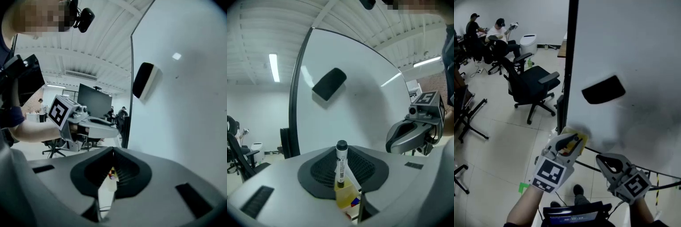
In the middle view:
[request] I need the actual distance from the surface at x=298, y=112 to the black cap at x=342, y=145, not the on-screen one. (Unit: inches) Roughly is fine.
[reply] About 6 in apart.
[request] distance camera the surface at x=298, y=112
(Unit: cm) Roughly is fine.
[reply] 16 cm from the camera.
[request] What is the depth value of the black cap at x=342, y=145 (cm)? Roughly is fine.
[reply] Around 10 cm.
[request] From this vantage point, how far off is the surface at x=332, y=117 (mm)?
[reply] Estimated at 197 mm.
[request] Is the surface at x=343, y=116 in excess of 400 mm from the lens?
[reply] No
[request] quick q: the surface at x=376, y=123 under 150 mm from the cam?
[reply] No
